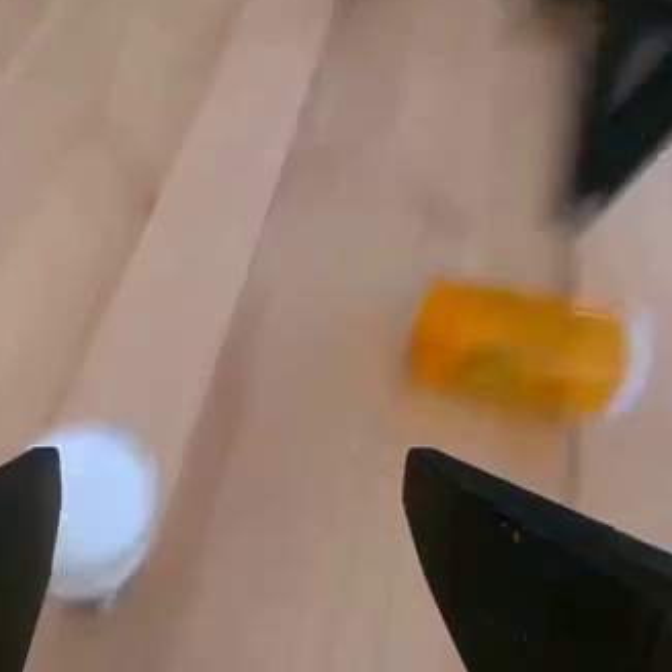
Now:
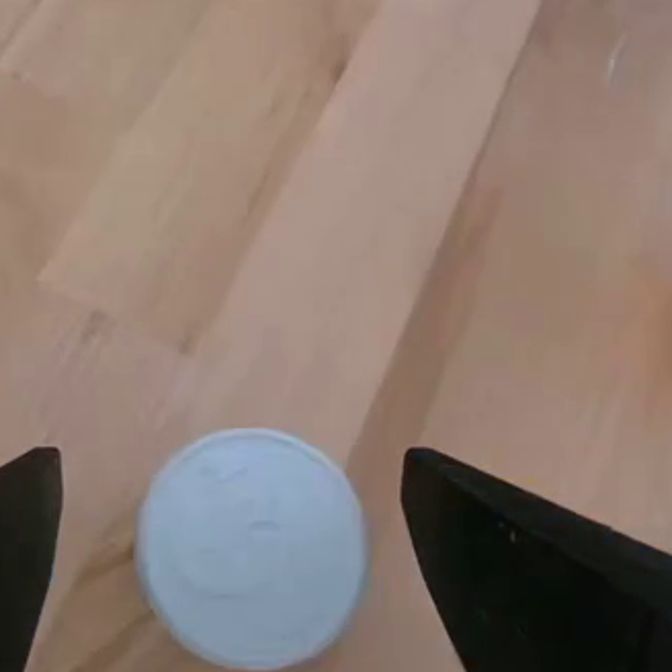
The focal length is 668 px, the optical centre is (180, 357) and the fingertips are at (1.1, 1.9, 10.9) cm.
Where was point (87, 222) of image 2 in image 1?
out of view
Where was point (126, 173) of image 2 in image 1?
out of view
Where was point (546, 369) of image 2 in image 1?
[315, 396]
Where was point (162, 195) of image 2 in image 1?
[27, 308]
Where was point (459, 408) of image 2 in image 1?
[258, 428]
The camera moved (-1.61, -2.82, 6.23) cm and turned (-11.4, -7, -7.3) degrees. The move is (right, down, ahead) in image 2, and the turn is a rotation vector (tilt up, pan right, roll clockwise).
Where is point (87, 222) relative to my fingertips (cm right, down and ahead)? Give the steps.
In image 1: out of view, so can't triangulate
Depth: about 18.1 cm
Right of the camera = (x - centre x) * depth / focal length = (87 - 180) * 18.1 / 668 = -2.5 cm
Down from the camera = (y - centre y) * depth / focal length = (222 - 357) * 18.1 / 668 = -3.7 cm
Offset = (right, down, depth) - fingertips = (-2.5, -3.7, 18.1) - (1.1, 1.9, 10.9) = (-3.6, -5.6, 7.2) cm
Between the fingers? no
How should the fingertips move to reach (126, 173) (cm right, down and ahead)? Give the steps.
In image 1: out of view, so can't triangulate
Depth: about 18.6 cm
Right of the camera = (x - centre x) * depth / focal length = (126 - 180) * 18.6 / 668 = -1.5 cm
Down from the camera = (y - centre y) * depth / focal length = (173 - 357) * 18.6 / 668 = -5.1 cm
Offset = (right, down, depth) - fingertips = (-1.5, -5.1, 18.6) - (1.1, 1.9, 10.9) = (-2.6, -7.0, 7.7) cm
Between the fingers? no
